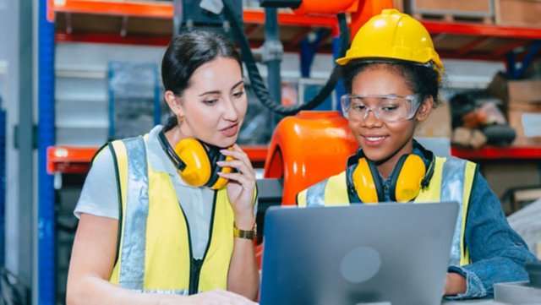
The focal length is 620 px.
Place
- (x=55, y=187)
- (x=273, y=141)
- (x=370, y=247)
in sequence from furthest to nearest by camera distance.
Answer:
(x=55, y=187)
(x=273, y=141)
(x=370, y=247)

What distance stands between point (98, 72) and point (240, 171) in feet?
8.48

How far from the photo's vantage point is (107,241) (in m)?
1.62

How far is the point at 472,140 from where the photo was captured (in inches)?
158

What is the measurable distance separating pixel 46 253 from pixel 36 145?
707 millimetres

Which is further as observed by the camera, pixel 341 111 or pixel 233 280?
pixel 341 111

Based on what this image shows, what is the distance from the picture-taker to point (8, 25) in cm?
448

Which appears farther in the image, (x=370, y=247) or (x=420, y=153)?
(x=420, y=153)

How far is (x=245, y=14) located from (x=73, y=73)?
1176mm

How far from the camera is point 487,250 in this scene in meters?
1.66

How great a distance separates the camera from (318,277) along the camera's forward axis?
1.08m

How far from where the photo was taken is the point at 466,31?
171 inches

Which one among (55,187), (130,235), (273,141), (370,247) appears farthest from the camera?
(55,187)

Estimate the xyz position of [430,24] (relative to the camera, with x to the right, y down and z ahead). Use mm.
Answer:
(1099, -875, 4234)

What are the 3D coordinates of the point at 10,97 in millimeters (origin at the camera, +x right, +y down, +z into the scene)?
(-1827, -386, 4340)

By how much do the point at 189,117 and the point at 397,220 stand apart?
83cm

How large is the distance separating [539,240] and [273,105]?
120 cm

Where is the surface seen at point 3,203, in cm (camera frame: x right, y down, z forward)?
(-185, 35, 429)

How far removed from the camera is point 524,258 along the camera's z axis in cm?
160

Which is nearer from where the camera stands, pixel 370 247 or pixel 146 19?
pixel 370 247

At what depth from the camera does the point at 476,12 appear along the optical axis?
4383 mm

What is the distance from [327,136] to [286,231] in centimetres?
123

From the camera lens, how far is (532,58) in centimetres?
504
